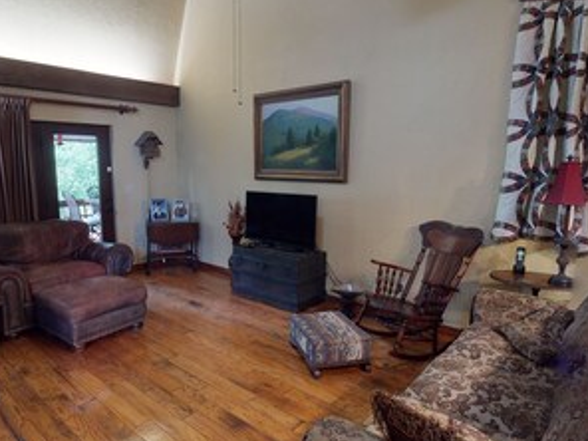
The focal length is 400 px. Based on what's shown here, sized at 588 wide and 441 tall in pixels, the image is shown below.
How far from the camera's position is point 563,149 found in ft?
9.63

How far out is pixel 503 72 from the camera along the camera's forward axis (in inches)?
124

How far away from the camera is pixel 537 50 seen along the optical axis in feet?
9.75

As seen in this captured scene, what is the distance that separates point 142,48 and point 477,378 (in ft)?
15.3

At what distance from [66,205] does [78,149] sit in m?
0.67

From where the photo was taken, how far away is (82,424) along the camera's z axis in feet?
6.61

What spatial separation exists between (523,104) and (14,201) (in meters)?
4.49

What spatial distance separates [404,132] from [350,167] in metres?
0.57

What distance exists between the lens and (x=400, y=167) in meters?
3.64

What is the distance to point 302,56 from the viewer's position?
4.02 meters

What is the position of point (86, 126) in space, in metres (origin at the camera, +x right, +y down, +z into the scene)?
(-2.49, -1.11, 4.31)

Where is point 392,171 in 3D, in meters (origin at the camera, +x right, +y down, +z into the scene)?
(0.77, -0.43, 3.68)

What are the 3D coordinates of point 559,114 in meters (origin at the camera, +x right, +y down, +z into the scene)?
(1.63, -0.69, 2.91)

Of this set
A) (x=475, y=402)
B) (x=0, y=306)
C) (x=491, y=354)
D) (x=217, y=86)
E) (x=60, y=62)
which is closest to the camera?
(x=475, y=402)

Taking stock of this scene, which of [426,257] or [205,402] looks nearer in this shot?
[205,402]

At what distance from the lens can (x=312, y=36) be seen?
155 inches

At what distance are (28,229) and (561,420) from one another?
399 cm

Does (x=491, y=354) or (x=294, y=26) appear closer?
(x=491, y=354)

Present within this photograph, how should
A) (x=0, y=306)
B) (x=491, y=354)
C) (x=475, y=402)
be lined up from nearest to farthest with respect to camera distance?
(x=475, y=402)
(x=491, y=354)
(x=0, y=306)

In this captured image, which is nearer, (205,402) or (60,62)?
(205,402)

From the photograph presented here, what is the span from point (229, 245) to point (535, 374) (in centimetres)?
348

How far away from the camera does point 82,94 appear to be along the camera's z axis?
4.11 m

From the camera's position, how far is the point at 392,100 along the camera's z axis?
3.60 meters
